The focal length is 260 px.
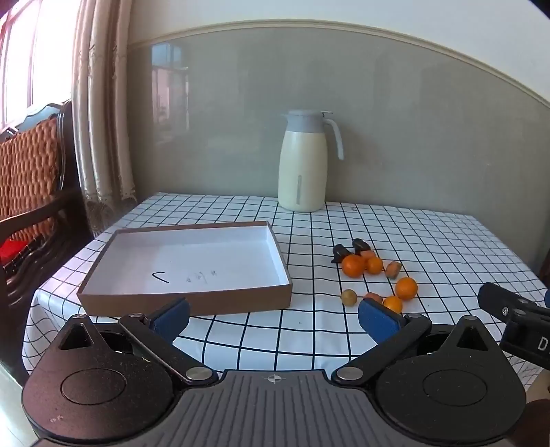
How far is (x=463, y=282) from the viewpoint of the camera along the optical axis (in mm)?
418

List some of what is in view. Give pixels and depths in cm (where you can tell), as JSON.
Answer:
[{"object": "shallow cardboard box", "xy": [113, 299], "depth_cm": 30.8}, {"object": "checked tablecloth", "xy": [430, 234], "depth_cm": 60.5}, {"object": "small yellow-brown fruit", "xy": [349, 296], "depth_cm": 36.8}, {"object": "cream jug", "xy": [303, 165], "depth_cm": 63.4}, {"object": "dark wooden chair", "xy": [31, 193]}]

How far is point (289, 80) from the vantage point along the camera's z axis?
64.4 centimetres

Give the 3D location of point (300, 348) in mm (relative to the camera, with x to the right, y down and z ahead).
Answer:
(32, 142, 309)

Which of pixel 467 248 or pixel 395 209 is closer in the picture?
pixel 467 248

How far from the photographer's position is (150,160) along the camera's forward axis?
78.5 centimetres

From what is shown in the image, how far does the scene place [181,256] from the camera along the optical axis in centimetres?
47.8

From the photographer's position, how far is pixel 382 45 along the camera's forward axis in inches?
21.94

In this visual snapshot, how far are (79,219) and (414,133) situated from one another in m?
1.17

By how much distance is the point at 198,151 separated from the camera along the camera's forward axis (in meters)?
0.76

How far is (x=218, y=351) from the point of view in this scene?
0.979 feet

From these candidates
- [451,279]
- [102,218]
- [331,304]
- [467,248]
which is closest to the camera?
[331,304]

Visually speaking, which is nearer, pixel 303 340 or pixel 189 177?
pixel 303 340

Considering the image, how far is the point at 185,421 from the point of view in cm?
4.2

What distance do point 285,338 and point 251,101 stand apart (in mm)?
647

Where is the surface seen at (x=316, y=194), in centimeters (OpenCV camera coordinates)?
(10.9, -11.5, 67.5)

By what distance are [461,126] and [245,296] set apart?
834 mm

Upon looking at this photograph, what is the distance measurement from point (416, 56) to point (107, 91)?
970 mm
